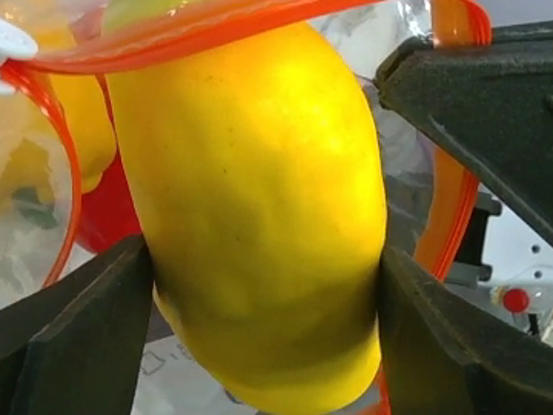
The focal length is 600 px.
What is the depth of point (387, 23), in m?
0.58
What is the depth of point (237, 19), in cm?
11.0
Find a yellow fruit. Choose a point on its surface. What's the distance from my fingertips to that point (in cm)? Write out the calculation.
Where the fingertips would meet: pixel (259, 258), depth ≈ 14.9 cm
Yellow fruit: pixel (248, 136), depth ≈ 11.1 cm
Ahead = object depth - fingertip depth = 11.1 - 14.9 = -3.8 cm
Right of the fingertips ≈ -0.1 cm
Down from the fingertips ≈ -2.7 cm
Total distance = √(ahead² + right² + down²) = √((-3.8)² + (-0.1)² + (-2.7)²) = 4.7 cm
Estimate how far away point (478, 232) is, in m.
0.41
